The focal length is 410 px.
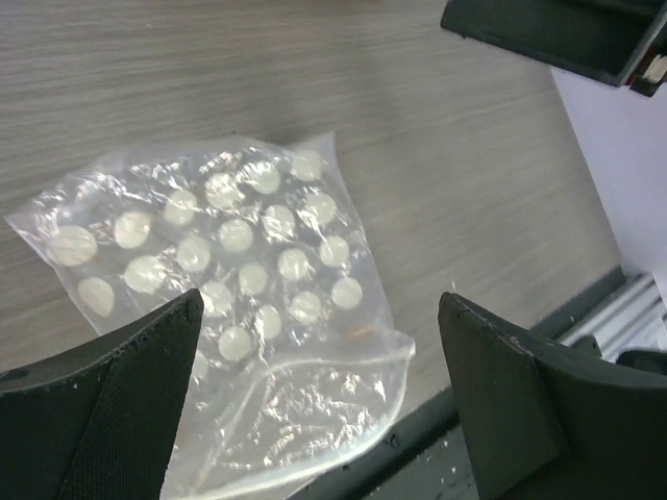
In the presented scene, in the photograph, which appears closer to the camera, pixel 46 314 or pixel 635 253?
pixel 46 314

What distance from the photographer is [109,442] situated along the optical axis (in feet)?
0.286

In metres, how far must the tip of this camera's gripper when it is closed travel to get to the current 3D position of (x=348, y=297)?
0.256

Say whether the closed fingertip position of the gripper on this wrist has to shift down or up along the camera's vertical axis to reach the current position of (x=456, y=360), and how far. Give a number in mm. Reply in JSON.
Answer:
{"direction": "down", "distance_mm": 20}

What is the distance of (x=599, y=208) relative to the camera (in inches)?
25.24

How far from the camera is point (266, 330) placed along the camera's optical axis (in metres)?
0.366

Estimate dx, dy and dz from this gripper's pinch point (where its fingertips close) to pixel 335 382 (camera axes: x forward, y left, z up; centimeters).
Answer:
(19.1, -0.4, -9.1)

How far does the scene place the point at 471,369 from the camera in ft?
0.412

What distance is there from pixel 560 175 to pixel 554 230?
93mm

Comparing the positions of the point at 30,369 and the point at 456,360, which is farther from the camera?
the point at 456,360

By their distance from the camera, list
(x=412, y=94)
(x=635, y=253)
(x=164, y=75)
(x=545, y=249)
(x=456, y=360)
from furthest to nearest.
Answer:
(x=635, y=253), (x=545, y=249), (x=412, y=94), (x=164, y=75), (x=456, y=360)

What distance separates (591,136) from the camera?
0.644 m

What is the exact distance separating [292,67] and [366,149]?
11.6 cm

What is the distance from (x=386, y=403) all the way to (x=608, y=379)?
253mm

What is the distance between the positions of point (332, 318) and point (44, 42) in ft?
1.100

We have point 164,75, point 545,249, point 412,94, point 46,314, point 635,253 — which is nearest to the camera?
point 46,314

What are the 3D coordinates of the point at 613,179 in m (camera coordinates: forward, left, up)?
(0.642, -0.442, 0.115)

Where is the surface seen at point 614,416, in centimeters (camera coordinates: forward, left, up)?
(6.4, -4.4, -2.6)

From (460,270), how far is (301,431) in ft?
0.890

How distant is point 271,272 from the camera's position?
37.8cm

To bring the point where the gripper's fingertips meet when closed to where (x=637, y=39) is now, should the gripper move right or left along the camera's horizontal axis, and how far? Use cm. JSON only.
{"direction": "right", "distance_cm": 11.2}

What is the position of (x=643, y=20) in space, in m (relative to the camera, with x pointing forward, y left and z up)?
(0.143, -0.109, 0.082)

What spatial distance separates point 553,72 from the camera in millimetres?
649

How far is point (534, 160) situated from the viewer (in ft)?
1.924

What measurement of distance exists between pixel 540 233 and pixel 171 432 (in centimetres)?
56.0

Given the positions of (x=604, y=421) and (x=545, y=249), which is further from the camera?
(x=545, y=249)

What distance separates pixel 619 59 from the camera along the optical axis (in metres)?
0.149
